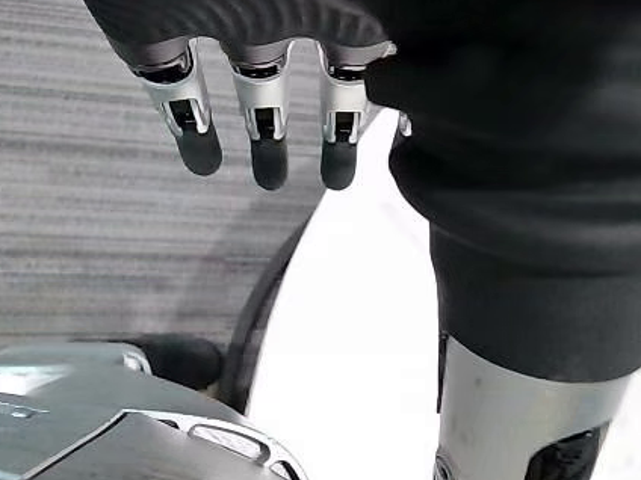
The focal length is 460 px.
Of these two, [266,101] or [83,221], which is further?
[83,221]

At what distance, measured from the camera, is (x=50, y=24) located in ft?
2.541

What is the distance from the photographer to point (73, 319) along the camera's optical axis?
0.663 metres

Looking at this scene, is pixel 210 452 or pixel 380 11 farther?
pixel 210 452

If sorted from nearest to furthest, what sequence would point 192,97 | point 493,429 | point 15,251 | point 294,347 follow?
1. point 493,429
2. point 192,97
3. point 294,347
4. point 15,251

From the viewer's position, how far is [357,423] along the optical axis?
0.940ft

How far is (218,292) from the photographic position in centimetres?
73.4

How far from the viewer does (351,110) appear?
17.1 centimetres

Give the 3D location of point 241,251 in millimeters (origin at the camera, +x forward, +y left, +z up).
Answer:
(764, 133, -20)

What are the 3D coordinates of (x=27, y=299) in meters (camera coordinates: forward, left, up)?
(0.653, 0.423, -0.087)

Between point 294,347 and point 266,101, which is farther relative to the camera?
point 294,347

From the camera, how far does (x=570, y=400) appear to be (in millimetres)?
73

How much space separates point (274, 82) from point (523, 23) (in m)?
0.129

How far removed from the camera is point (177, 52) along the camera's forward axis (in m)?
0.126

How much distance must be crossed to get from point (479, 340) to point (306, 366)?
0.224 metres

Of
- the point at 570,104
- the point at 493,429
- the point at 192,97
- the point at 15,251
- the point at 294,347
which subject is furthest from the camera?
the point at 15,251

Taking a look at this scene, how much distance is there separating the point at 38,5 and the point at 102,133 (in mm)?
231

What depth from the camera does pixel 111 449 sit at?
5.89 inches

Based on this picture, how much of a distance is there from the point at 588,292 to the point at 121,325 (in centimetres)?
71.1

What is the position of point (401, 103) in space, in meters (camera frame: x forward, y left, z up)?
(0.066, -0.011, 0.018)

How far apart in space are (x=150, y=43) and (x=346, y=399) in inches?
9.45

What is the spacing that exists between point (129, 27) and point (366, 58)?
0.061 meters

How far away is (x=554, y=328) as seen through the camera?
68 millimetres
